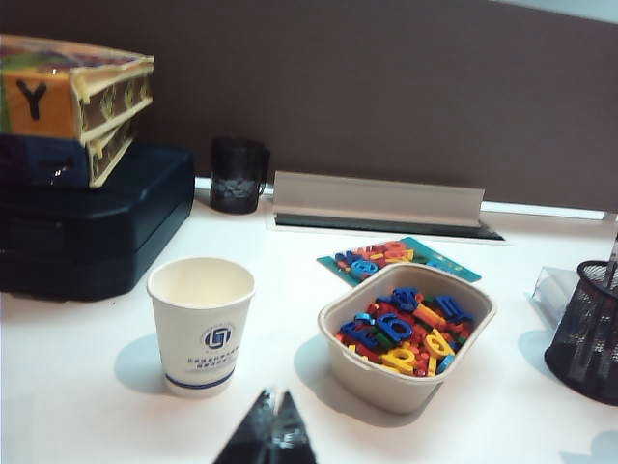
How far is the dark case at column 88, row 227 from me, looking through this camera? ~38.5cm
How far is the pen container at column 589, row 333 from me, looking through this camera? ~38.3cm
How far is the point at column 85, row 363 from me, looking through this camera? ~34.2cm
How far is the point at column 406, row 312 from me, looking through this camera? ~41.4cm
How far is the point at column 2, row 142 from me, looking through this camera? ~39.1cm
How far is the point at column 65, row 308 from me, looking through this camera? ~40.1cm
